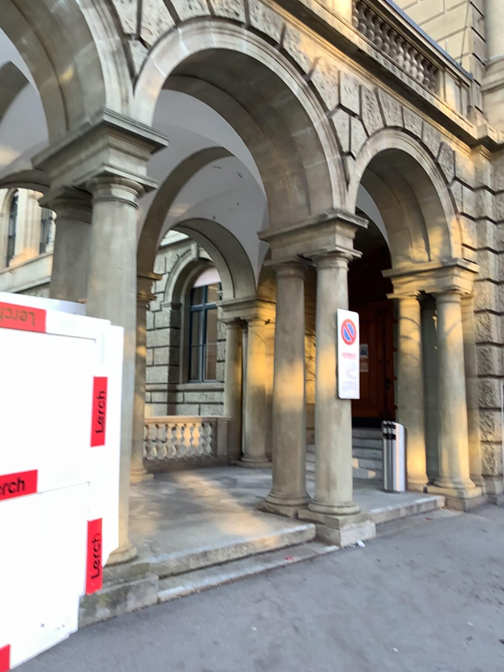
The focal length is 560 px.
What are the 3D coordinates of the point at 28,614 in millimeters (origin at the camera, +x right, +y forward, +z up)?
(-1358, 3416, -1747)

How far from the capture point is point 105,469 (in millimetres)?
4066

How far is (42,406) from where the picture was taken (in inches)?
139

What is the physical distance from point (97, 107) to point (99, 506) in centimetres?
314

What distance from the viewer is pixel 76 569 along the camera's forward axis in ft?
12.5

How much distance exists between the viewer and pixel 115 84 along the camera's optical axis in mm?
4559

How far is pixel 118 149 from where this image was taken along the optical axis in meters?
4.50

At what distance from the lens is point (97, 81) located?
4.56m

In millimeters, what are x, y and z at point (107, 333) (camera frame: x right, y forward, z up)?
(-1051, 4094, -34)

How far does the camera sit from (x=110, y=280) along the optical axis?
4.35 metres

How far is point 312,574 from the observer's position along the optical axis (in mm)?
4816

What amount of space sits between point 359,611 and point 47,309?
307 cm

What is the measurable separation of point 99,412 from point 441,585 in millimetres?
3089

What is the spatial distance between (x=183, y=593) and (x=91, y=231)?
2.94 metres

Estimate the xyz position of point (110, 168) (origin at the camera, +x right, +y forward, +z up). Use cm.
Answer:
(-112, 445, 128)

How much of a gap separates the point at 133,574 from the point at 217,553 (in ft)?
2.98

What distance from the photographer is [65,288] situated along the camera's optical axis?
189 inches
